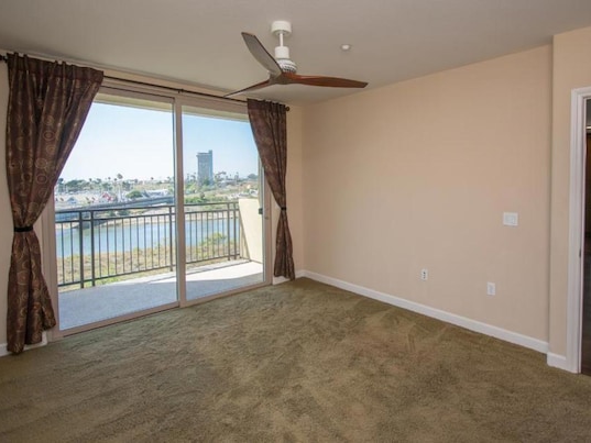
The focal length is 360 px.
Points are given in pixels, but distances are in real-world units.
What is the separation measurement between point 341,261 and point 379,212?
3.14 ft

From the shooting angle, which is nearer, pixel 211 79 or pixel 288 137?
pixel 211 79

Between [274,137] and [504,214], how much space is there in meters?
2.99

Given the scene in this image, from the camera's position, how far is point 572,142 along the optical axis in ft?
8.45

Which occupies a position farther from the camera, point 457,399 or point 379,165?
point 379,165

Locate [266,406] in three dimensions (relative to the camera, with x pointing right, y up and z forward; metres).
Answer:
(-0.18, -1.22, 2.39)

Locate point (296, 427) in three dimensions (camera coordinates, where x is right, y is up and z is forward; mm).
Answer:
(10, -1235, 2173)

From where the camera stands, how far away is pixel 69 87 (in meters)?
3.34

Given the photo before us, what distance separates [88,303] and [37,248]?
1.36 m

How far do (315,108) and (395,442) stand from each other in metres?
4.22

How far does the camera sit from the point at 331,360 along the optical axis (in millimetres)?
2978

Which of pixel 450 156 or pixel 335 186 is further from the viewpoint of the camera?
pixel 335 186

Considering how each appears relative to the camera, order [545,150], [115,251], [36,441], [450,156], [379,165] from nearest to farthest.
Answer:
[36,441] < [545,150] < [450,156] < [379,165] < [115,251]

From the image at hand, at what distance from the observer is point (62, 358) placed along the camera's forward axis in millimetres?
3131

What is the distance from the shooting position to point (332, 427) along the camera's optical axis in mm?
2166

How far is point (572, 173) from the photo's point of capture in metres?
2.59

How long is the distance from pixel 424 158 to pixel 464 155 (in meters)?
0.44

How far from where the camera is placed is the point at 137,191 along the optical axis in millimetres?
4376

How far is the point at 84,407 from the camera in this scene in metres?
2.45

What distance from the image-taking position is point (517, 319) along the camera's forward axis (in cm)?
316

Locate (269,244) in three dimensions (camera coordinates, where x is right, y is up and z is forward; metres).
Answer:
(-0.37, -0.33, 5.15)

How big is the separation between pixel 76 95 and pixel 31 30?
71 centimetres

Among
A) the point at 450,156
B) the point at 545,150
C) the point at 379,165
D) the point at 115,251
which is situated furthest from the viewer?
the point at 115,251
